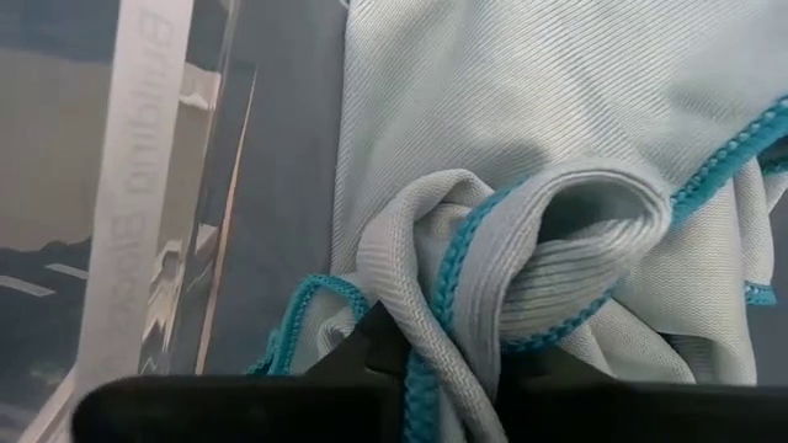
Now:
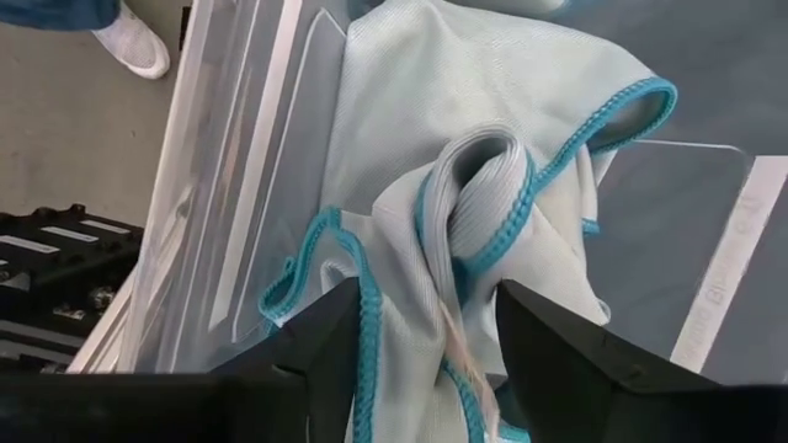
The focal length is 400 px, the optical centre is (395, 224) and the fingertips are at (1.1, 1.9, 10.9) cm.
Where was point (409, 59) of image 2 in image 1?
[443, 30]
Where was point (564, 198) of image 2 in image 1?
[712, 247]
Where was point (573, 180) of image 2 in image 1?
[727, 214]
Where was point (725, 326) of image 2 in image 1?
out of view
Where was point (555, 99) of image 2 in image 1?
[689, 82]
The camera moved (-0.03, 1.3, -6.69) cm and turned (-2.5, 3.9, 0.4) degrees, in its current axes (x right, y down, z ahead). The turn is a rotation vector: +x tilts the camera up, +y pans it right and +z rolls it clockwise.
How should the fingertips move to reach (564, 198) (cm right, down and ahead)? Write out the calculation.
Same point in image 1: (712, 247)
Lens distortion: small
Without the rotation = (712, 247) rotated by (2.5, -3.9, -0.4) degrees = (670, 227)
Shift in x = 670 - 564 = 106 px
Pixels from centre = 670 - 395 = 275 px
Depth = (focal length × move right - pixels from centre × move ahead) / shift = (400 × (-0.03) - 275 × (-6.69)) / 106 = (-12 - (-1839.75)) / 106 = 1827.75 / 106 = 17.2 cm
Right of the camera = (x - centre x) × depth / focal length = (564 - 395) × 17.2 / 400 = 7.3 cm
Down from the camera = (y - centre y) × depth / focal length = (198 - 224) × 17.2 / 400 = -1.1 cm
From the fingertips = (right, down, depth) - fingertips = (7.3, -1.1, 17.2) - (1.1, 1.9, 10.9) = (6.2, -3.0, 6.3) cm
Would closing now pinch that exact spot? no
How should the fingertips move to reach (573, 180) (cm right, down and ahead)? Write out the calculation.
Same point in image 1: (727, 214)
Lens distortion: small
Without the rotation = (727, 214) rotated by (2.5, -3.9, -0.4) degrees = (684, 195)
Shift in x = 684 - 573 = 111 px
Pixels from centre = 684 - 395 = 289 px
Depth = (focal length × move right - pixels from centre × move ahead) / shift = (400 × (-0.03) - 289 × (-6.69)) / 111 = (-12 - (-1933.41)) / 111 = 1921.41 / 111 = 17.3 cm
Right of the camera = (x - centre x) × depth / focal length = (573 - 395) × 17.3 / 400 = 7.7 cm
Down from the camera = (y - centre y) × depth / focal length = (180 - 224) × 17.3 / 400 = -1.9 cm
From the fingertips = (right, down, depth) - fingertips = (7.7, -1.9, 17.3) - (1.1, 1.9, 10.9) = (6.6, -3.8, 6.4) cm
Would closing now pinch that exact spot? no
